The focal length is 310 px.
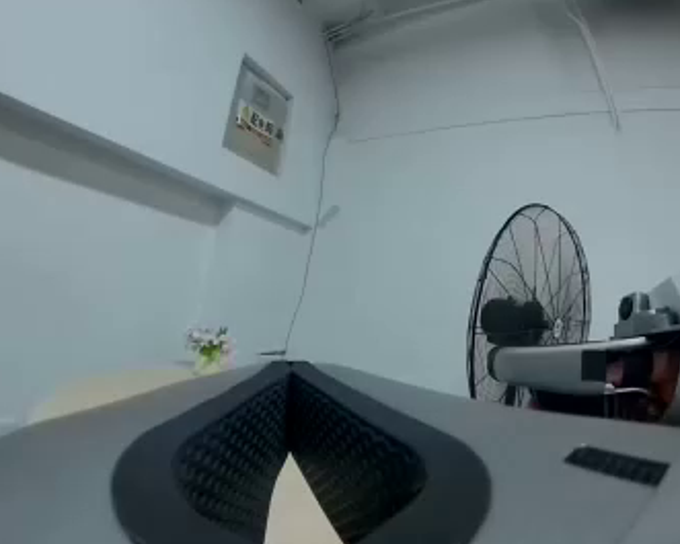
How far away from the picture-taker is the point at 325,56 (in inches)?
78.12

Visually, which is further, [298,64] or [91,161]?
[298,64]

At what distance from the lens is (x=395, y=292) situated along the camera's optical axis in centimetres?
179.2

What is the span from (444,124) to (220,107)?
4.315ft

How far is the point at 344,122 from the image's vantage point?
204.1 centimetres

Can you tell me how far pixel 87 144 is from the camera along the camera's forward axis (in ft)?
2.753

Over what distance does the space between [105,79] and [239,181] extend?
0.751 metres

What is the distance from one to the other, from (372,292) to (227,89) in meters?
1.365

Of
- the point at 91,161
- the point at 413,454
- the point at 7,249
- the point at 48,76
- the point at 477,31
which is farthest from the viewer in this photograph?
the point at 477,31

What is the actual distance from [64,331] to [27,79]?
888mm

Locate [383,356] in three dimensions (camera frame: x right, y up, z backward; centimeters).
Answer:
(24.5, -47.6, -179.1)

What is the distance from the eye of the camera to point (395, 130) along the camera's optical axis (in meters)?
1.869

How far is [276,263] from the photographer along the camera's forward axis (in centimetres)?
178.5

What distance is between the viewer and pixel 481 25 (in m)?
1.609

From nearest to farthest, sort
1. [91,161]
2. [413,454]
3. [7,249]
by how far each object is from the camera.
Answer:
[413,454] → [7,249] → [91,161]

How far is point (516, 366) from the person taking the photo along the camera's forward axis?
0.666 ft

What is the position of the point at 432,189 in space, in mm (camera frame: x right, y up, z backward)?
(543, 458, -1744)

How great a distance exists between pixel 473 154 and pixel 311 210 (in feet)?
3.396

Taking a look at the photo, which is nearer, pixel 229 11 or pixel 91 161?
pixel 91 161

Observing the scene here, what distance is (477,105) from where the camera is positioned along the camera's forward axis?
1.642 meters

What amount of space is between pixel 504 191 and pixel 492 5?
1.357 meters

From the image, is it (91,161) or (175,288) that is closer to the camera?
(91,161)

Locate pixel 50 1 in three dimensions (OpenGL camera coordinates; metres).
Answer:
(-0.916, 0.835, -0.474)
